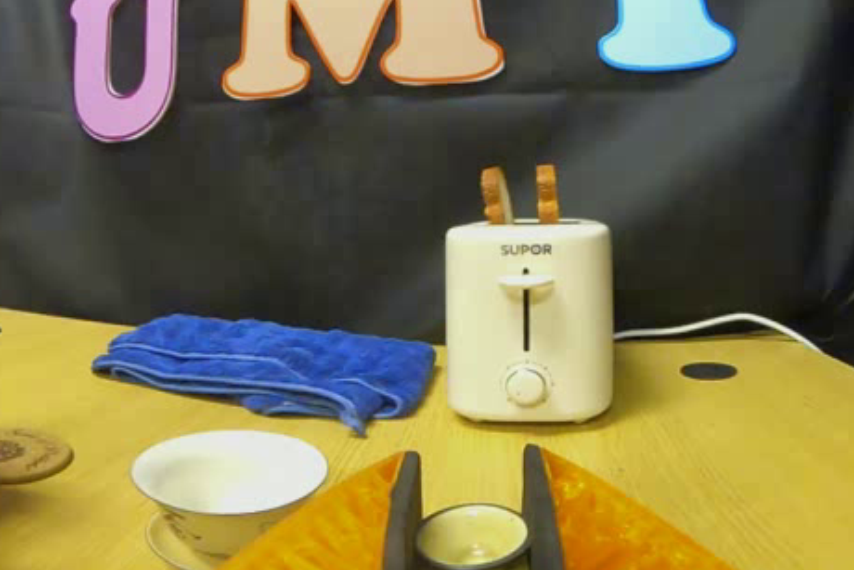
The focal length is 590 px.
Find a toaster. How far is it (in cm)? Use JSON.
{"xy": [526, 316], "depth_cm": 45.9}
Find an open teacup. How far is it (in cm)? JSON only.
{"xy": [229, 487], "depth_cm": 25.1}
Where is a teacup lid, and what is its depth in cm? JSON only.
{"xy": [472, 543], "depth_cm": 11.3}
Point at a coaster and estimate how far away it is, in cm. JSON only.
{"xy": [8, 453], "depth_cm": 28.6}
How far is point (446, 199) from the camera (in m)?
0.823
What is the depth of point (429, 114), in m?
0.819
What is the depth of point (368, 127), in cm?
82.4
